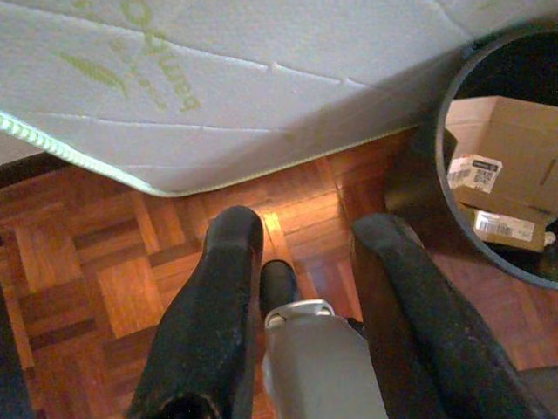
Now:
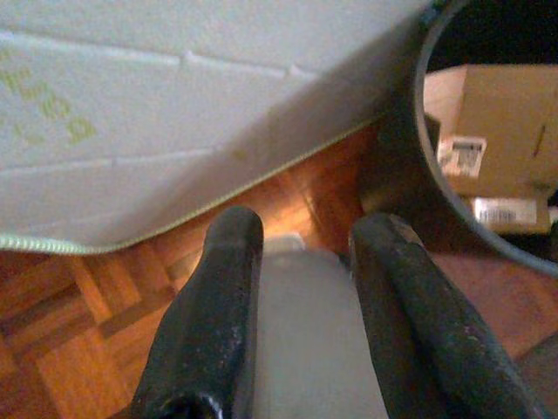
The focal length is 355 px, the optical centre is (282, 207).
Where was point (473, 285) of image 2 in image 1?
[470, 289]
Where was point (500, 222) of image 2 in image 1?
[497, 235]
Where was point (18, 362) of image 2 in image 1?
[83, 271]
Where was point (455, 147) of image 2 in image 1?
[474, 165]
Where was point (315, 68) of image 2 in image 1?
[364, 81]
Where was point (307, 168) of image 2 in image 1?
[343, 158]
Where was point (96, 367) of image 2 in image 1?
[141, 288]
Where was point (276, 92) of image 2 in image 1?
[330, 95]
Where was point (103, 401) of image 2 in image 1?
[142, 316]
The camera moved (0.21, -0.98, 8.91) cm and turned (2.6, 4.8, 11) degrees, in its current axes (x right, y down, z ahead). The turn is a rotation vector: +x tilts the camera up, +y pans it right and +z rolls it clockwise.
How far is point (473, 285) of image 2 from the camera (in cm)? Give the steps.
In image 1: (470, 289)
Lens distortion: small
Corrected for the turn = (470, 289) rotated by (-2.6, -4.8, -11) degrees = (448, 269)
Disparity in x = 448 − 473 = -25 px
Pixels from centre = 448 − 282 = 166 px
Depth = (focal length × move right − pixels from centre × move ahead) ÷ disparity = (355 × 0.21 − 166 × 8.91) ÷ (-25) = (74.55 − 1479.06) ÷ (-25) = -1404.51 ÷ (-25) = 56.2 cm
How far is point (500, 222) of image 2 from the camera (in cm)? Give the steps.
In image 1: (497, 235)
Lens distortion: small
Corrected for the turn = (497, 235) rotated by (-2.6, -4.8, -11) degrees = (462, 212)
Disparity in x = 462 − 500 = -38 px
Pixels from centre = 462 − 282 = 180 px
Depth = (focal length × move right − pixels from centre × move ahead) ÷ disparity = (355 × 0.21 − 180 × 8.91) ÷ (-38) = (74.55 − 1603.8) ÷ (-38) = -1529.25 ÷ (-38) = 40.2 cm
